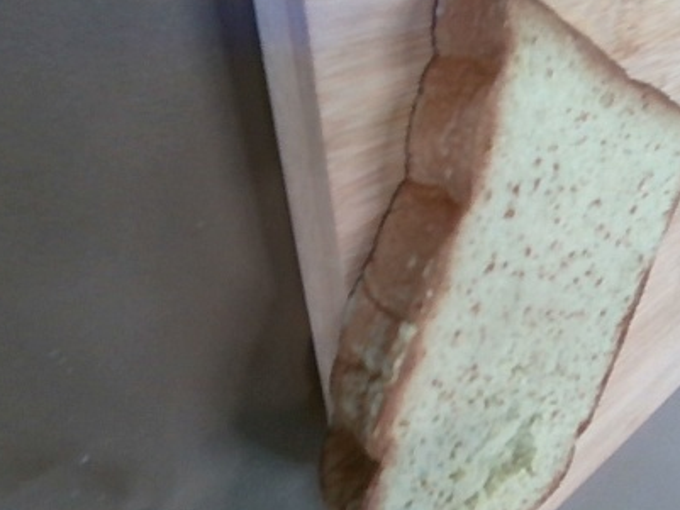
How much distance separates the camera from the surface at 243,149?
Its depth is about 13.8 cm.
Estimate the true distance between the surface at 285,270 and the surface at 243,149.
Approximately 3.1 cm.
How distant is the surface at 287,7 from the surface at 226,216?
It's about 4.4 cm.
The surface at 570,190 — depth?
Approximately 15.6 cm.
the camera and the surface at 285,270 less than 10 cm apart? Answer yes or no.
no
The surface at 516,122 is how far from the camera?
Roughly 13.5 cm.
